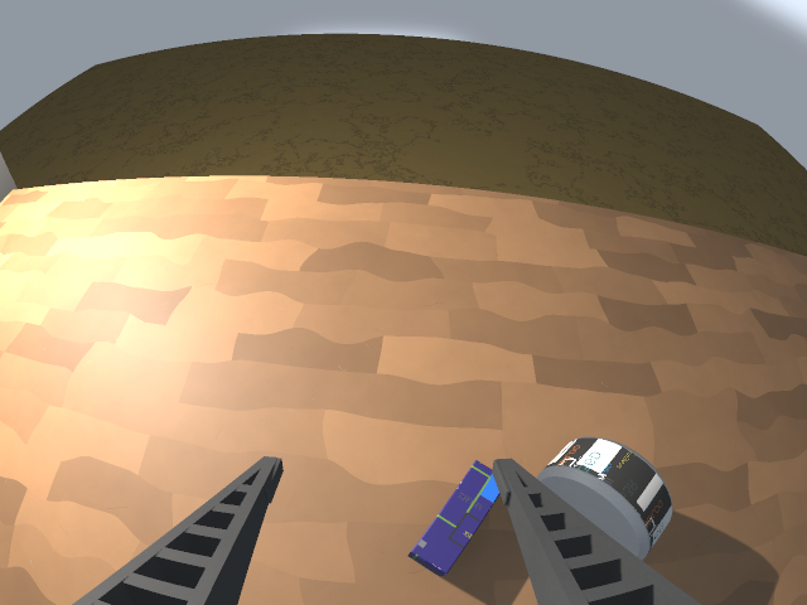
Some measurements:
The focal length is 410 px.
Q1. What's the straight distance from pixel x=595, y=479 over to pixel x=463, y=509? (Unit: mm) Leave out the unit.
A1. 80

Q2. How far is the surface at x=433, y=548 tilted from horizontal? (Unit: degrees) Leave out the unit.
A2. 0

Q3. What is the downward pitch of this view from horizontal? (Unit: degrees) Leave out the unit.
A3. 49

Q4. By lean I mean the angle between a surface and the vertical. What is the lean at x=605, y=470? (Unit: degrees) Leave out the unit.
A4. 65

